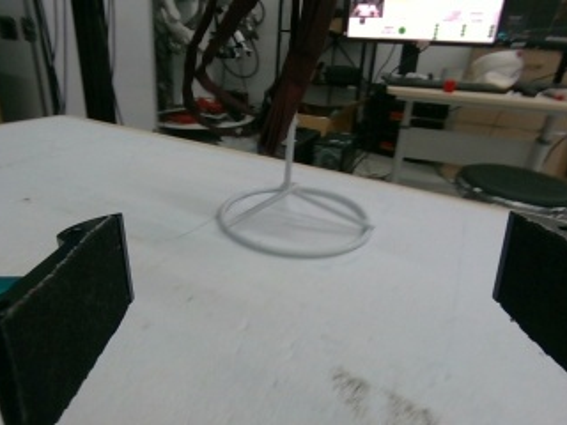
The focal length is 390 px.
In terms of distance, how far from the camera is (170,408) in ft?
0.549

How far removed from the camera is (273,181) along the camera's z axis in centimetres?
43.9

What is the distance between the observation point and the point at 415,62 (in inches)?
64.69

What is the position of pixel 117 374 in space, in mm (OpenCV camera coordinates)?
(-80, 78, 181)

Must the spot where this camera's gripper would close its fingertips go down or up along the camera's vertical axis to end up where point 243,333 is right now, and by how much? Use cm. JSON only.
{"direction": "down", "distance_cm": 5.9}

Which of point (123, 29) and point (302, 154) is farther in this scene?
point (123, 29)

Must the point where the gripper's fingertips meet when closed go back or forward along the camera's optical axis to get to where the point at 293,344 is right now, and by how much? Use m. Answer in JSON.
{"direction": "forward", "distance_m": 0.095}

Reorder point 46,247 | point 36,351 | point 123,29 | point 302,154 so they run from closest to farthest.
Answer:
1. point 36,351
2. point 46,247
3. point 302,154
4. point 123,29

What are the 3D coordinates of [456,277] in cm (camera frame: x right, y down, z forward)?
(12.4, 4.7, 28.0)

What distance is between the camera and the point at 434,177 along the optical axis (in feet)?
7.547

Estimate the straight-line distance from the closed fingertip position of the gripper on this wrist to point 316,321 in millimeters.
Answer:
128

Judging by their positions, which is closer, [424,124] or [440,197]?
[440,197]

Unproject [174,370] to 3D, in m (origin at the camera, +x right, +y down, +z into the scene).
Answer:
(-0.053, 0.078, 0.185)

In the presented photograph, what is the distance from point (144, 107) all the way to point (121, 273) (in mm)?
2706

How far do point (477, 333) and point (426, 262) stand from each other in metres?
0.078

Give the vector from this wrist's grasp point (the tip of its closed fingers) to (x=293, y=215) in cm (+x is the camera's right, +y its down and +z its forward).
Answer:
(0.4, -0.6, 24.5)

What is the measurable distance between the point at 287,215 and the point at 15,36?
2201 mm

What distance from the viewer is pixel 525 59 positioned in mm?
1710

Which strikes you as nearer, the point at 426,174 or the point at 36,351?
the point at 36,351

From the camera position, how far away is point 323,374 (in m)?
0.191

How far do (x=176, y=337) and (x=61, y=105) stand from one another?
1.705 m

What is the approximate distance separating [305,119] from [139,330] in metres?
2.324

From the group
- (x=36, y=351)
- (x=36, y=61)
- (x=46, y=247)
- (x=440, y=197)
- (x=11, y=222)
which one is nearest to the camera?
(x=36, y=351)

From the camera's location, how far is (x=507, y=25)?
4.731 ft

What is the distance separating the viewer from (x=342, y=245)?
309 mm

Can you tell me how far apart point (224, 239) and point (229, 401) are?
0.152 m

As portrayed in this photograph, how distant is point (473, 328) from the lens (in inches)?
9.08
